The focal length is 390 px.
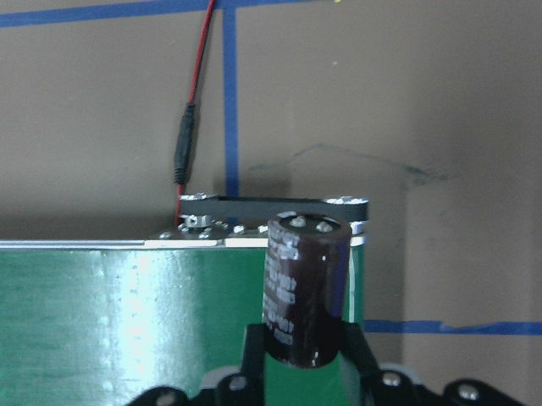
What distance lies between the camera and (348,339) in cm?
14.3

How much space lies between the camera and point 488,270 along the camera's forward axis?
280 mm

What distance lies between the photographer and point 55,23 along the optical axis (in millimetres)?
295

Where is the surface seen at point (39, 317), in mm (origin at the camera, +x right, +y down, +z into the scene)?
(-151, 75, 249)

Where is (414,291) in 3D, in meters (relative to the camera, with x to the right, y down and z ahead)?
(0.102, 0.067, 0.287)

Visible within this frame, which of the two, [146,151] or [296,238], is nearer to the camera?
[296,238]

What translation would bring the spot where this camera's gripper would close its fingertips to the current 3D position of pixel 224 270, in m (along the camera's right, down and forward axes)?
(-0.041, -0.019, 0.071)

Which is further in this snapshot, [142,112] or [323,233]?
[142,112]

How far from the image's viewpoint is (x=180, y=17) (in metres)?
0.28

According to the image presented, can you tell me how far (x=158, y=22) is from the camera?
0.29 metres

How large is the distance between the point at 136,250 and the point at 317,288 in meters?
0.14

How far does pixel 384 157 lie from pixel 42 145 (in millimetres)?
262

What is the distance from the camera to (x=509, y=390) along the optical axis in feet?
0.94

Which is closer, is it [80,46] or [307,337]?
[307,337]

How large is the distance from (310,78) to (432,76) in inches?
3.31

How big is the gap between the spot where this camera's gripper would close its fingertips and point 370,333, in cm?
15.3

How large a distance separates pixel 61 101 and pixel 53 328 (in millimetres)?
169

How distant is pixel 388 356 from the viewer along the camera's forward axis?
29.5 centimetres

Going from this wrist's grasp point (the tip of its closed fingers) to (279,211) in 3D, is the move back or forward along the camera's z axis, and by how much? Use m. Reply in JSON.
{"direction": "forward", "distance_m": 0.070}

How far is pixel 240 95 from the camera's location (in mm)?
286

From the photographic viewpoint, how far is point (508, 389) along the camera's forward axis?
0.29m

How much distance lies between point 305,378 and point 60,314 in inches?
6.22

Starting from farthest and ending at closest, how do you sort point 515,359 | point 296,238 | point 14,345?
point 515,359
point 14,345
point 296,238

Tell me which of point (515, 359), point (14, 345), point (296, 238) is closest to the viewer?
point (296, 238)

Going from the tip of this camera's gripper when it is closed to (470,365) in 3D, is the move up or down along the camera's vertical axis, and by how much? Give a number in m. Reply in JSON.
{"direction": "down", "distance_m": 0.063}

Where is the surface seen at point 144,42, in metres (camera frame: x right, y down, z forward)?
(-0.097, -0.117, 0.289)
